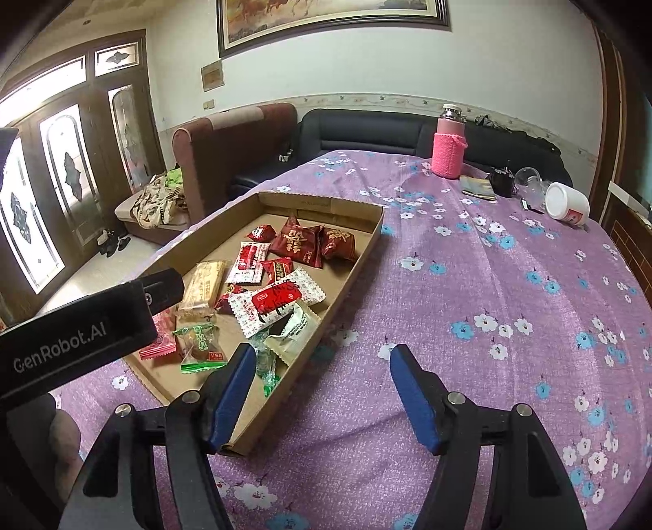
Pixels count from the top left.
**Question:** Can you estimate how wide the dark red snack packet at (x=338, y=244) actually is? I need it in centimeters. Round it.
**Answer:** Around 4 centimeters.

**Question:** Estimate how far the dark red snack packet at (x=338, y=244) lies from the shallow cardboard tray at (x=223, y=234) in the physical scene. I need it in centimeters. Round it.
**Answer:** Around 17 centimeters.

